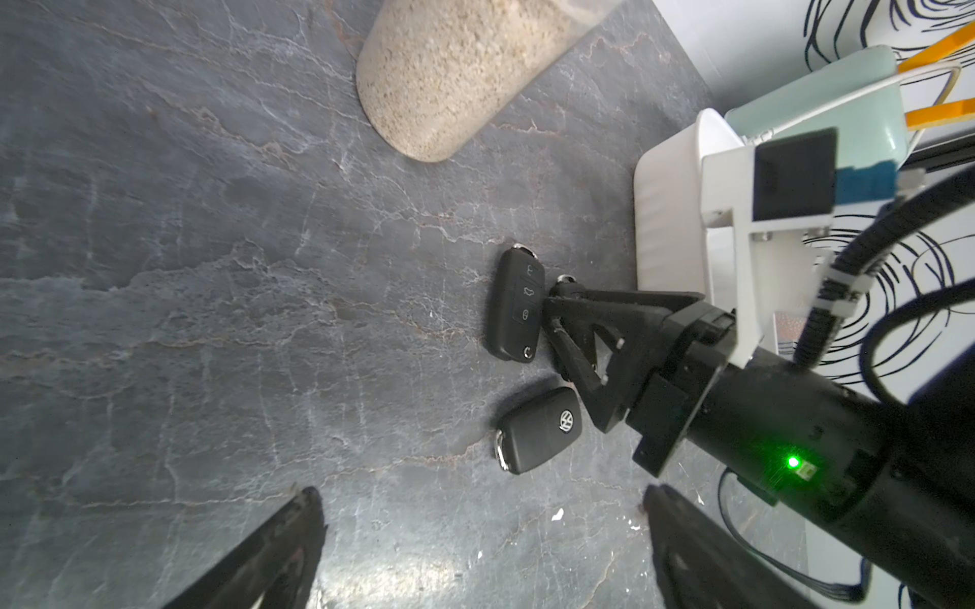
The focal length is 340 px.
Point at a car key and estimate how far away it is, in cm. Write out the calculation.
Position in the image: (540, 428)
Edge pixels: (524, 404), (552, 456)
Size in the image = √((552 − 524)² + (456 − 404)²) = 59 px
Actual size ≈ 3.5 cm
Distance from the camera = focal length × actual size ÷ size in the image = 340 × 3.5 ÷ 59 = 20.2 cm
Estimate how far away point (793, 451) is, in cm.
14.1
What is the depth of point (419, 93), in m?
0.142
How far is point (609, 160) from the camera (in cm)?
30.8
